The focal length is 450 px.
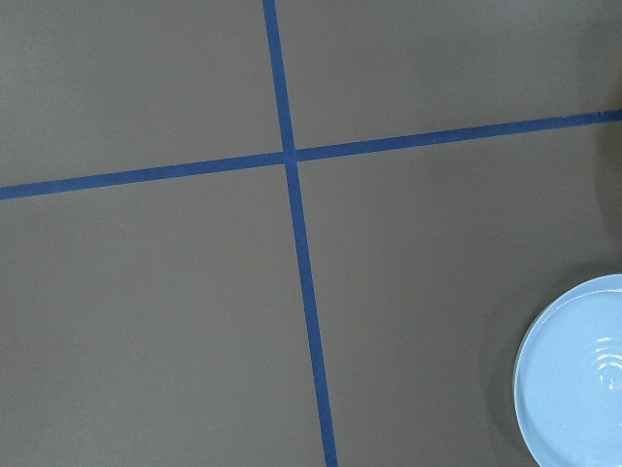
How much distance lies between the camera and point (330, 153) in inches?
14.75

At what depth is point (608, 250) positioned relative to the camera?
0.382 metres

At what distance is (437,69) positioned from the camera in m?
0.378

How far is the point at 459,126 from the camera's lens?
14.92 inches

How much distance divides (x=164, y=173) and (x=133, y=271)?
8.4 centimetres

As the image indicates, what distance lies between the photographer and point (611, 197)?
0.383 metres

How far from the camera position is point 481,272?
1.240 ft

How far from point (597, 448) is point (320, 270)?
27.6 cm

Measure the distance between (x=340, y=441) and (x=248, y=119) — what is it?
27.7cm

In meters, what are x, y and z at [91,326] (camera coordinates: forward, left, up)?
(0.366, 0.178, -0.074)

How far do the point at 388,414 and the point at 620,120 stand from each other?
1.045 feet

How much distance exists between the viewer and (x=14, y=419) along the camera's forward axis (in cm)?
36.3

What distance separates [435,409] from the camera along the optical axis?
0.376m

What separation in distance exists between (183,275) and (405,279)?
0.184 m

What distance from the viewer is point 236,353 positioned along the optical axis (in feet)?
1.214

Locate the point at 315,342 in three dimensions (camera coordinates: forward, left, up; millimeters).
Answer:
(372, -4, -89)

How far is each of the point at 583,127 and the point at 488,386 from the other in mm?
234

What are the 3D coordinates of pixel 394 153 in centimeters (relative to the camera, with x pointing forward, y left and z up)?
(37.7, -6.9, 6.9)
